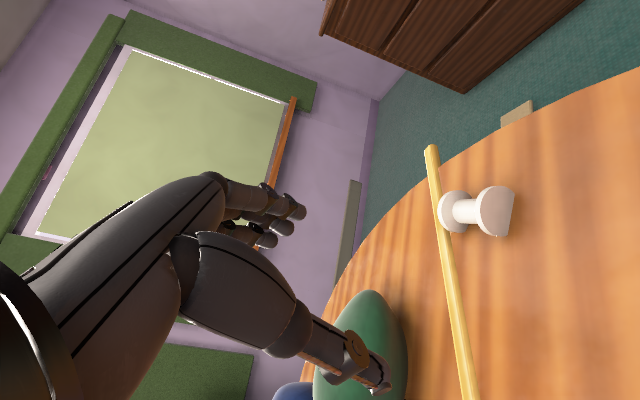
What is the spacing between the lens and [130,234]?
0.068 m

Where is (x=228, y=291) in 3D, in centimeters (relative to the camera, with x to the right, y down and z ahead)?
(-2.4, 2.4, 7.5)

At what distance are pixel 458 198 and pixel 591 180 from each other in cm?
10.5

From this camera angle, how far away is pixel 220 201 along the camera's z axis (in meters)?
0.103

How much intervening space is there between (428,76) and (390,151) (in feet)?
2.709

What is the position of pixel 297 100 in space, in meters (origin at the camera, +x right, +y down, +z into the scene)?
(-0.193, -0.854, 2.459)

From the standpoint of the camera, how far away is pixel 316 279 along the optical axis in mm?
2166

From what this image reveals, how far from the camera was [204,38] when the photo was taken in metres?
2.339

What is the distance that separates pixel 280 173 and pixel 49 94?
163.2cm

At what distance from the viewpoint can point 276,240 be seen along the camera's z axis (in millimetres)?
189

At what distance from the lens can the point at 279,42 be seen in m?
2.389

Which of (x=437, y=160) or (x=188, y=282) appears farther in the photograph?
(x=437, y=160)

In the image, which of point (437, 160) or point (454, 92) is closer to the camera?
point (437, 160)

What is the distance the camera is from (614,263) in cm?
17.5

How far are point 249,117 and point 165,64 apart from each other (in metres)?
0.721

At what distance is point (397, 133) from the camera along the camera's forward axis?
7.390ft

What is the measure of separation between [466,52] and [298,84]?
1.510m

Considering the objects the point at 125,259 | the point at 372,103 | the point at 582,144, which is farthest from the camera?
the point at 372,103

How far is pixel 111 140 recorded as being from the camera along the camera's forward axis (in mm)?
1906

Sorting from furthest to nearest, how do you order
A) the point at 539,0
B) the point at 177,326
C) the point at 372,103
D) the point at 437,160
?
the point at 372,103 → the point at 177,326 → the point at 539,0 → the point at 437,160

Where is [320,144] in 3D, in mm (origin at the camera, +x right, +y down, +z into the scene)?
(4, -483, 2495)

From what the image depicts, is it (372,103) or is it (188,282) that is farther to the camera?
(372,103)

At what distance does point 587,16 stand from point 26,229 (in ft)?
9.367
